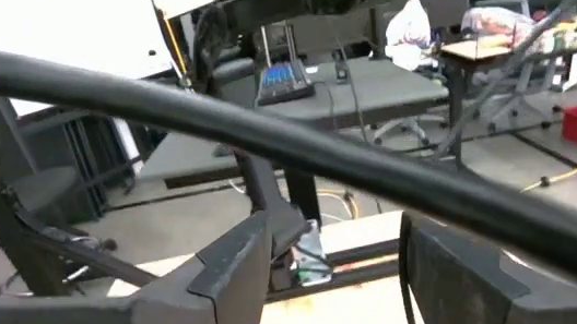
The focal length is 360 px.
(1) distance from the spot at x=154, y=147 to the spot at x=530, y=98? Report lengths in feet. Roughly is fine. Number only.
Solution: 12
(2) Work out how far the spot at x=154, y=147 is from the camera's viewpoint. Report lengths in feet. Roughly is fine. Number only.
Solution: 11
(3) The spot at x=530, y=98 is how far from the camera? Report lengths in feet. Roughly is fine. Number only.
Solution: 10
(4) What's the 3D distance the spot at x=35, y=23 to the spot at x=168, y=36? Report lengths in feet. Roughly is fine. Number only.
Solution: 3
